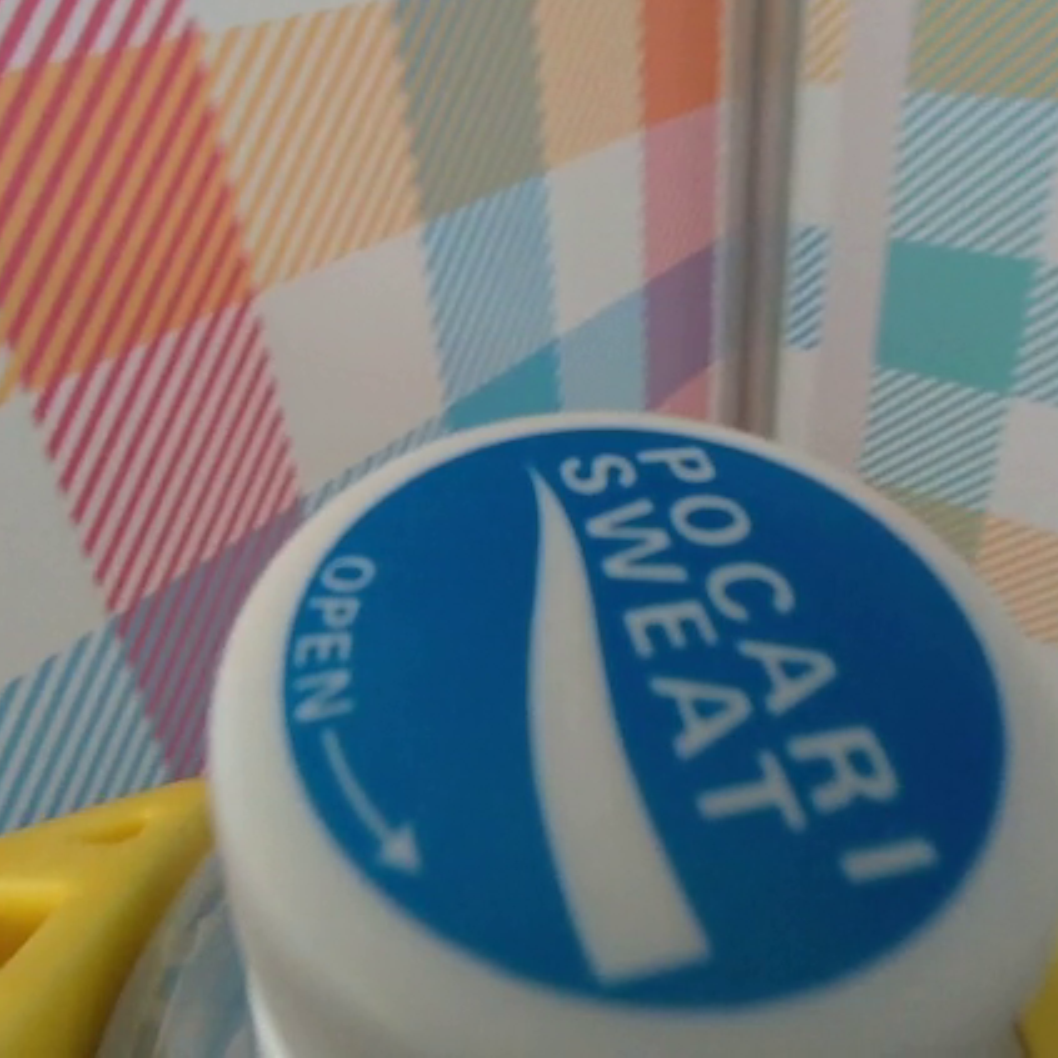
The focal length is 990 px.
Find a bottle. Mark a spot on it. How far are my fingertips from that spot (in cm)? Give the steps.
Where the fingertips would meet: at (559, 832), depth: about 9.3 cm
Bottle: at (629, 744), depth: about 6.1 cm
Ahead = object depth - fingertip depth = 6.1 - 9.3 = -3.2 cm
Right of the fingertips: about 0.4 cm
Down from the fingertips: about -1.8 cm
Distance = sqrt(ahead^2 + right^2 + down^2) = sqrt((-3.2)^2 + 0.4^2 + (-1.8)^2) = 3.7 cm
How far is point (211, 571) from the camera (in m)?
0.365
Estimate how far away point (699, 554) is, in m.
0.075
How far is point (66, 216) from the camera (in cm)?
28.4
